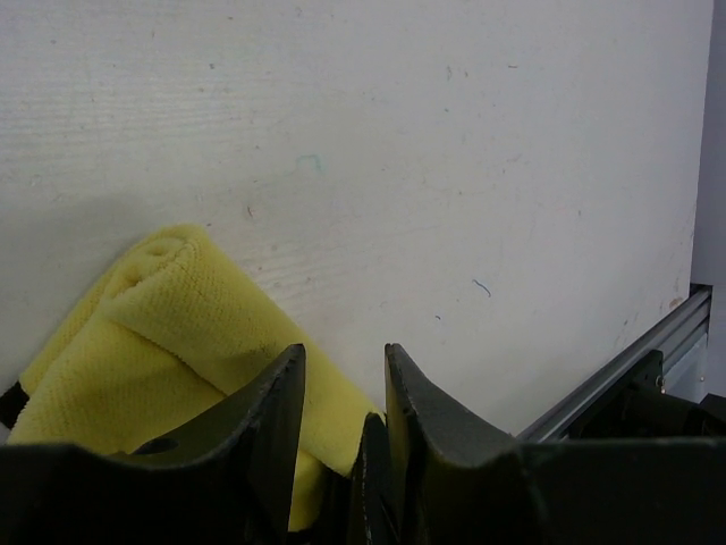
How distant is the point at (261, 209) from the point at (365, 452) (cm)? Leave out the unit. 11.8
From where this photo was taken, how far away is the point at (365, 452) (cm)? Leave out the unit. 20.1
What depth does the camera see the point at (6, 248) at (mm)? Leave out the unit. 137
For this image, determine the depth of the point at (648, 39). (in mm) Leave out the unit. 403
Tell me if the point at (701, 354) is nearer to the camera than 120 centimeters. yes
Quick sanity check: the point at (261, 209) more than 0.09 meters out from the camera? yes
